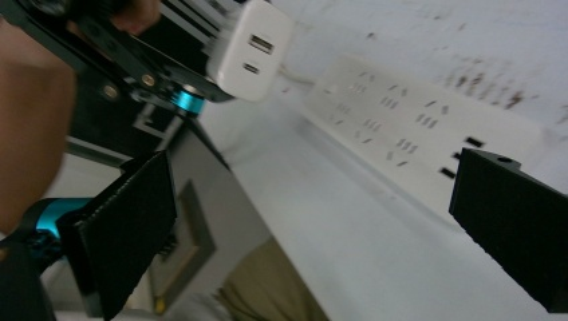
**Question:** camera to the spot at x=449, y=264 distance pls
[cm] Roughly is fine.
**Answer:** ~22 cm.

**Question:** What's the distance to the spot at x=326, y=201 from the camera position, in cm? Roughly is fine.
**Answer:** ~31 cm.

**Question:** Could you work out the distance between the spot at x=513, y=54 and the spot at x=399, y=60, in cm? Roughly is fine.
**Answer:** ~10 cm.

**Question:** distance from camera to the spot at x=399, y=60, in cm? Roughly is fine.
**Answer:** ~31 cm.

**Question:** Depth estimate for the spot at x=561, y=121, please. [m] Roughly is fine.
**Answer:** ~0.20 m.

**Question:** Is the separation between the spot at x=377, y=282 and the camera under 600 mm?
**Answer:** Yes.

